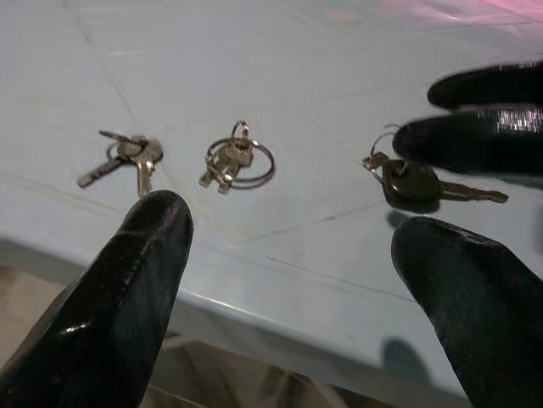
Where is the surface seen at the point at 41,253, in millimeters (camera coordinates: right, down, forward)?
(-111, 23, 164)

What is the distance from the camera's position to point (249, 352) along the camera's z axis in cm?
16.4

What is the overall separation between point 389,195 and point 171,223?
0.150m

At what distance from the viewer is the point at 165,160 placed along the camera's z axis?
0.682 feet

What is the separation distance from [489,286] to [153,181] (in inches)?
6.77

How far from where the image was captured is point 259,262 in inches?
6.50

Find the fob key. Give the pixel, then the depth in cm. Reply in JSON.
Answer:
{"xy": [411, 183], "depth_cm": 20.1}

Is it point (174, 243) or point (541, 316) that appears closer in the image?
point (541, 316)

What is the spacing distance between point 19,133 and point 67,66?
3.49 inches

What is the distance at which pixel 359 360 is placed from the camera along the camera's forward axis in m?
0.140

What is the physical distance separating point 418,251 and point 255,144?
0.487ft

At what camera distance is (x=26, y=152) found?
0.204 m

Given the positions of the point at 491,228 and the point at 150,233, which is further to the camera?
the point at 491,228

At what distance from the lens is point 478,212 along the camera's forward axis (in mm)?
199

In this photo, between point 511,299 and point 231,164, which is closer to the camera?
point 511,299

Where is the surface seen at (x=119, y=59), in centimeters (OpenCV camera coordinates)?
(-13.0, -12.5, 29.0)

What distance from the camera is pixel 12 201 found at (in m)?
0.179

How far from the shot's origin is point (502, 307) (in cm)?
6.3
